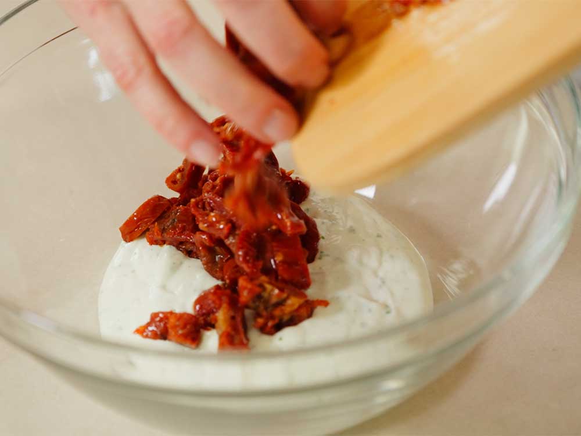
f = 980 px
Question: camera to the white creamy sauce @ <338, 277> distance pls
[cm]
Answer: 38.0 cm

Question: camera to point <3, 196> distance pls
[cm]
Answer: 42.1 cm

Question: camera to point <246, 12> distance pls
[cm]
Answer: 28.8 cm

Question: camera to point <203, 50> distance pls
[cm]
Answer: 29.8 cm

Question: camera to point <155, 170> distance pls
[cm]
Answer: 46.7 cm

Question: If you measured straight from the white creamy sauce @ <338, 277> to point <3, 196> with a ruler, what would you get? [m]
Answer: 0.151 m

